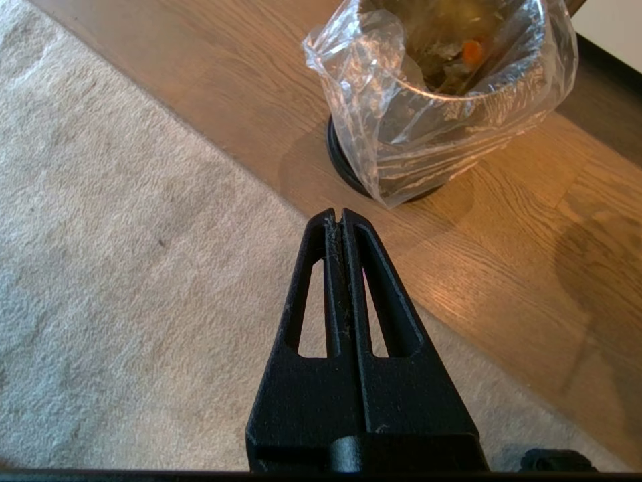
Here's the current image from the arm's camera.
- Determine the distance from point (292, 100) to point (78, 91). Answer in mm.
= 389
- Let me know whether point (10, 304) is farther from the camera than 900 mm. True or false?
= False.
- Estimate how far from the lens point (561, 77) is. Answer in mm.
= 474
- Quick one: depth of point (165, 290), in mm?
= 700
